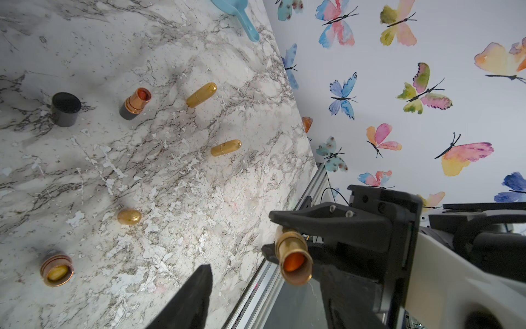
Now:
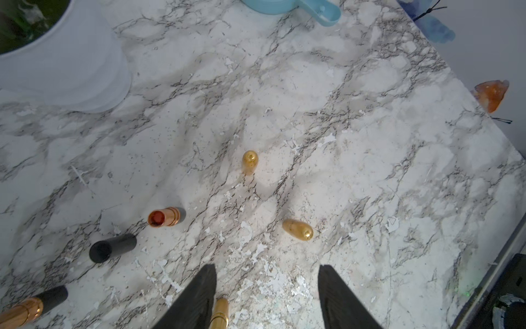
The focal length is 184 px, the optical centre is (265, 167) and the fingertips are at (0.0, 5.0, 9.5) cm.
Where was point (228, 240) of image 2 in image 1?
[170, 148]
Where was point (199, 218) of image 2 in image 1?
[147, 123]
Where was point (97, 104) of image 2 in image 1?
out of view
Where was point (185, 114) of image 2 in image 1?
[141, 32]
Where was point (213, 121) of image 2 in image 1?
[167, 53]
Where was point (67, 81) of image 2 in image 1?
out of view
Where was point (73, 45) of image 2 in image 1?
out of view
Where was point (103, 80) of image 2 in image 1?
out of view
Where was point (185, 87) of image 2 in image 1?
[144, 10]
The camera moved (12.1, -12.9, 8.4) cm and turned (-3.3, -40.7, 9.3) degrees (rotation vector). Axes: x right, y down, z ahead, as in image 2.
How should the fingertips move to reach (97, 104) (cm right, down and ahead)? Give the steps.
In image 1: out of view, so can't triangulate
Depth: about 21.4 cm
Right of the camera: about -19.6 cm
Down from the camera: about -6.9 cm
Offset = (right, down, depth) - fingertips = (-19.6, -6.9, 21.4) - (0.0, 5.0, 9.5) = (-19.6, -11.9, 11.9) cm
Is that point where the fingertips would close? no
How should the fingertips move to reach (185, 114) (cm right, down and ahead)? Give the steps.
In image 1: (141, 32)
Lens distortion: small
Without the rotation = (141, 32) rotated by (3.3, 40.7, -9.3) degrees = (268, 53)
Parallax in x = 268 - 185 = 83 px
Pixels from centre = 268 - 265 = 3 px
Depth = (focal length * move right - pixels from centre * move ahead) / parallax = (184 * 12.1 - 3 * 8.4) / 83 = (2226.4 - 25.2) / 83 = 2201.2 / 83 = 26.5 cm
Right of the camera: about -11.6 cm
Down from the camera: about -7.1 cm
Offset = (right, down, depth) - fingertips = (-11.6, -7.1, 26.5) - (0.0, 5.0, 9.5) = (-11.6, -12.1, 17.0) cm
Is that point where the fingertips would close? no
